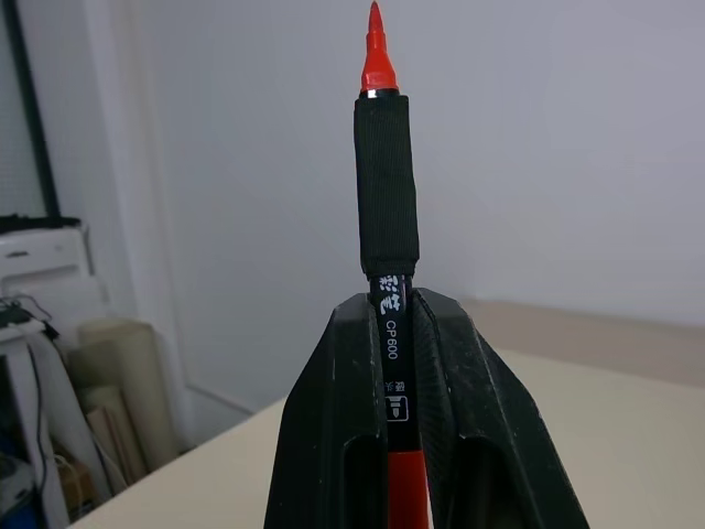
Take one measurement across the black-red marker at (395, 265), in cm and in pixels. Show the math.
Actual size ≈ 1.1 cm
Edge pixels: (363, 267), (414, 264)
Apparent size = √((414 − 363)² + (267 − 264)²) = 51 px
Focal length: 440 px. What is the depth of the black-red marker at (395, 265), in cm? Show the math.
Depth = focal length × actual size / apparent size = 440 × 1.1 / 51 = 9.5 cm
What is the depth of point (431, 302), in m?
0.091
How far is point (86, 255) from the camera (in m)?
1.318
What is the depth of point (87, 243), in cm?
131.9
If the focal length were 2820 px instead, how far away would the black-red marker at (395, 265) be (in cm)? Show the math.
Depth = focal length × actual size / apparent size = 2820 × 1.1 / 51 = 60.8 cm
